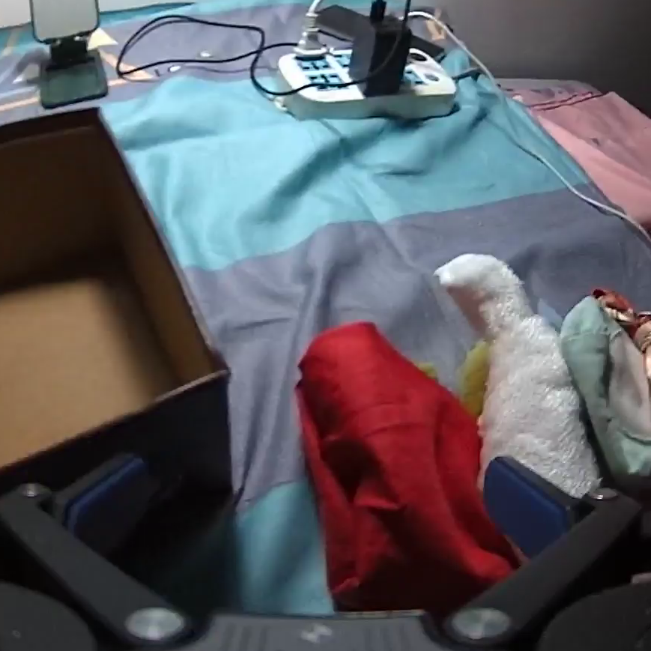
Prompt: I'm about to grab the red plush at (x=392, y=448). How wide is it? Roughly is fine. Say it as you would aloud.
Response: Eight centimetres.

